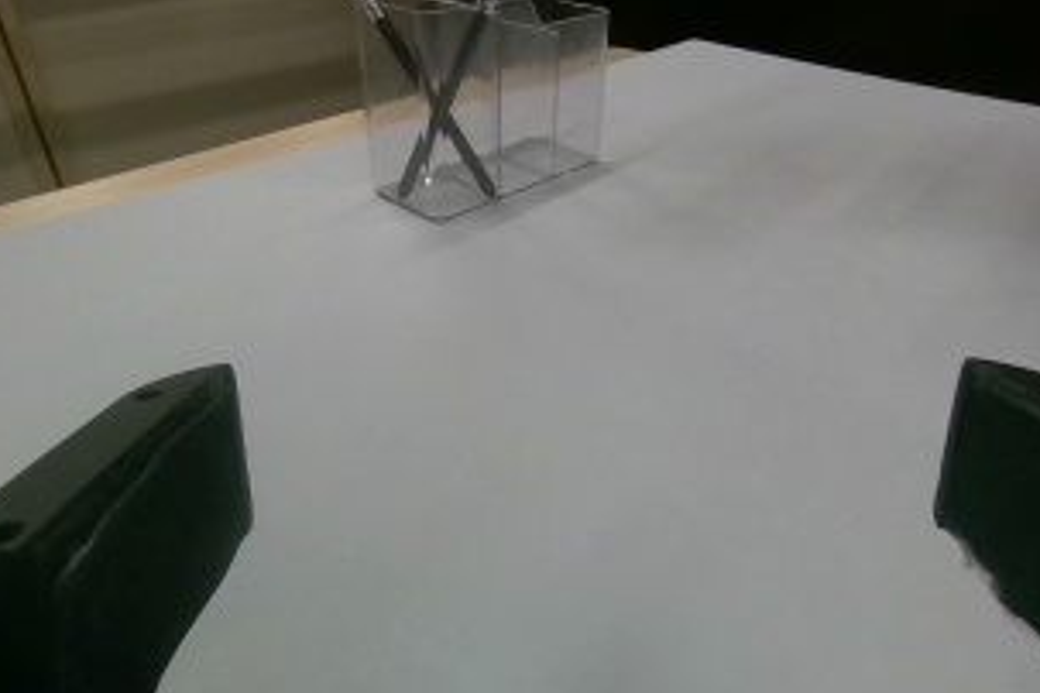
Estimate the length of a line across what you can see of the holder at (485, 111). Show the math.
Real span ≈ 13.0 cm
Edges: (364, 105), (600, 83)
Apparent span = √((600 - 364)² + (105 - 83)²) = 237 px
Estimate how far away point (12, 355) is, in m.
0.280
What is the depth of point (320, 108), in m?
1.645
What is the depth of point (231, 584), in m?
0.196
